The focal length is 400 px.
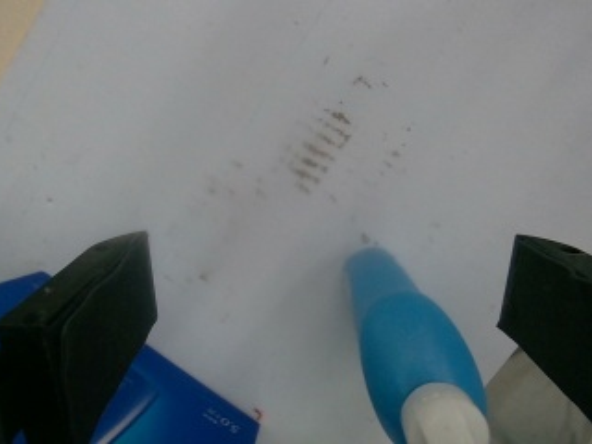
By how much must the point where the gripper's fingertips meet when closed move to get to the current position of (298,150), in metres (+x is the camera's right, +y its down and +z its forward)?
(-0.005, -0.067, 0.225)

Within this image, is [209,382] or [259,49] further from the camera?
[209,382]

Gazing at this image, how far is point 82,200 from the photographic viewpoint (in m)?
0.35

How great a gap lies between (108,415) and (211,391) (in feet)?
0.36

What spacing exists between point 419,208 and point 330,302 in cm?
11.0

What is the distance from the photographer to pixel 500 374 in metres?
0.47

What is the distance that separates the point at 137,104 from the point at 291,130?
13.4 cm

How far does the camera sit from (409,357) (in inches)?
7.29

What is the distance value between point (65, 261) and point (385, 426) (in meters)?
0.31

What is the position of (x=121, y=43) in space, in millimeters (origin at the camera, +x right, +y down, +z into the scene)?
(-149, -152, 337)

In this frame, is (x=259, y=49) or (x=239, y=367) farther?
(x=239, y=367)

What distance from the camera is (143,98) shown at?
34.1cm

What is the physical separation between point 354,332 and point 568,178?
0.714 ft

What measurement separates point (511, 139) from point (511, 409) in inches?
12.61

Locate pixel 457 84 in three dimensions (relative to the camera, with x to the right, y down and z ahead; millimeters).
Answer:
(131, -112, 327)

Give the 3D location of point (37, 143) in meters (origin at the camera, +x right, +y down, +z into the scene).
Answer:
(-0.230, -0.070, 0.350)

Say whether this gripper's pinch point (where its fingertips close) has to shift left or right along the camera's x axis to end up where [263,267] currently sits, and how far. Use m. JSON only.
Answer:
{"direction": "left", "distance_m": 0.035}

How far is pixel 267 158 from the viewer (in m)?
0.34

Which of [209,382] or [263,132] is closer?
[263,132]

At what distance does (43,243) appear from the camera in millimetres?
359

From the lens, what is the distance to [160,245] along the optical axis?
35.3cm

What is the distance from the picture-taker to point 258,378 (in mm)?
361

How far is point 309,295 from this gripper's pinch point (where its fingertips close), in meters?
0.24

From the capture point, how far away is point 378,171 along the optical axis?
0.34 meters

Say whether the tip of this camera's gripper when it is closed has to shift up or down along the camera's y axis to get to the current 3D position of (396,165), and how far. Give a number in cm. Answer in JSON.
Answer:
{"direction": "up", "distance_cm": 5.4}
